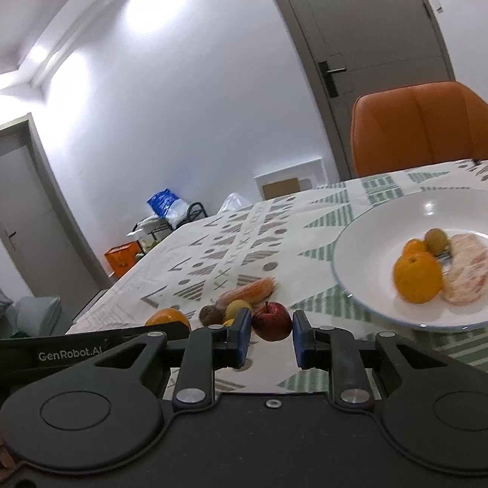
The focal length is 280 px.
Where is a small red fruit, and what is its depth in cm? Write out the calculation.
Location: (270, 321)
Edge pixels: (258, 335), (286, 310)
Apparent size = √((286 - 258)² + (335 - 310)²) = 38 px
Physical size ≈ 1.8 cm
Distance = focal length · physical size / apparent size = 280 · 1.8 / 38 = 13.3 cm
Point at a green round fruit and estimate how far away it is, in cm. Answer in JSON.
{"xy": [437, 243], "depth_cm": 22.3}
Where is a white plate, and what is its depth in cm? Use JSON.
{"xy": [369, 248], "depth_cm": 26.4}
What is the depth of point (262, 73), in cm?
144.3
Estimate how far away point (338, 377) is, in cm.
6.5
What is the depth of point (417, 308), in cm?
19.2
